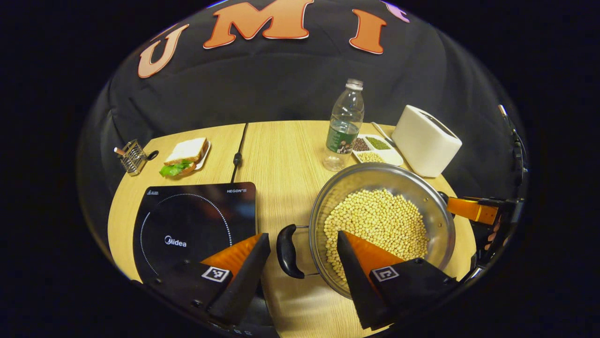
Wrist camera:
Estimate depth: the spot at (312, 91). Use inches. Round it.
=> ~17 in.
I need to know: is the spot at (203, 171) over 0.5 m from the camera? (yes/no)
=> No.
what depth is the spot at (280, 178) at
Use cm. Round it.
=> ~31 cm.
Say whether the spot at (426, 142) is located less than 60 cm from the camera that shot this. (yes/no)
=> Yes.
